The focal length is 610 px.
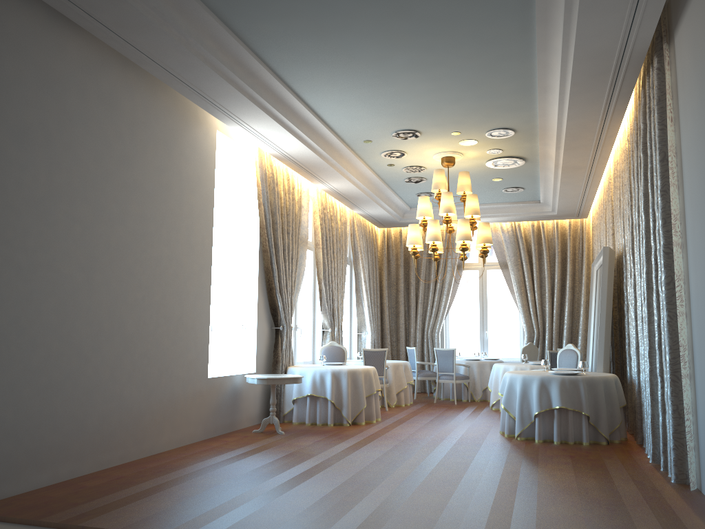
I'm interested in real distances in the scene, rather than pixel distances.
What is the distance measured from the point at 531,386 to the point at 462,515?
12.3 feet

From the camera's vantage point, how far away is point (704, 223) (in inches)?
192

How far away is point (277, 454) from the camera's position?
674 cm

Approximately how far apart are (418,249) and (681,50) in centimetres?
554

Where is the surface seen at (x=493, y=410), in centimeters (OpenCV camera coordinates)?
(255, 265, 1106)

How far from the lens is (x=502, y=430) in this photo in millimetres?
8409

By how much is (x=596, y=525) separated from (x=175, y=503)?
10.2 feet

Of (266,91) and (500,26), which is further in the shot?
(266,91)

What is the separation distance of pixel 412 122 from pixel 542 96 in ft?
6.05

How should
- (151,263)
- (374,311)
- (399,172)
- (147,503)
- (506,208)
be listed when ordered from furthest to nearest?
(374,311) > (506,208) > (399,172) > (151,263) > (147,503)

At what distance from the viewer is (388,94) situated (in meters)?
7.63

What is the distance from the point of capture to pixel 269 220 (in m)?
9.39

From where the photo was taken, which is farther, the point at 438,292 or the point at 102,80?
the point at 438,292

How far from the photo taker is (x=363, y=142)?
955 centimetres

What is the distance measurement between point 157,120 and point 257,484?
4.15 m

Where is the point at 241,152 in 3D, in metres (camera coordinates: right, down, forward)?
(-1.68, -1.69, 9.23)

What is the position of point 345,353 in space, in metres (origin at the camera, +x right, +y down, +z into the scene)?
(-0.12, 1.60, 11.02)

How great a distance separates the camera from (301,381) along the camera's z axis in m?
8.41

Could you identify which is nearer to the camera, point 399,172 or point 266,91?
point 266,91

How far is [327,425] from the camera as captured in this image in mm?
9067

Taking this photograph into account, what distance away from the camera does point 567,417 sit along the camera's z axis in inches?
302

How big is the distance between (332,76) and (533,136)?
11.9 ft

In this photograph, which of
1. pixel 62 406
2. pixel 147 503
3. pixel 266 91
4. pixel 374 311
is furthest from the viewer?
pixel 374 311
